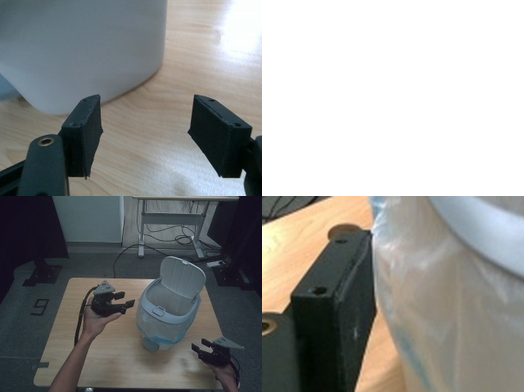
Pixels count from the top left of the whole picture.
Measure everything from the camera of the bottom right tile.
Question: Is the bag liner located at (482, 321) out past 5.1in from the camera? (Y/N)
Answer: Y.

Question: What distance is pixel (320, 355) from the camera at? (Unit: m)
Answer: Roughly 0.083m.

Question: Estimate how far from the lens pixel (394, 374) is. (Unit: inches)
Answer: Roughly 15.3in.

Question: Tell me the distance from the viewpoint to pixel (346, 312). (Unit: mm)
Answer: Roughly 85mm.

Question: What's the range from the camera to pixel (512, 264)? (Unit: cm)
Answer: Roughly 14.5cm.

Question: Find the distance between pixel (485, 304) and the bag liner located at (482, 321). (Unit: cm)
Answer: Roughly 1.0cm.

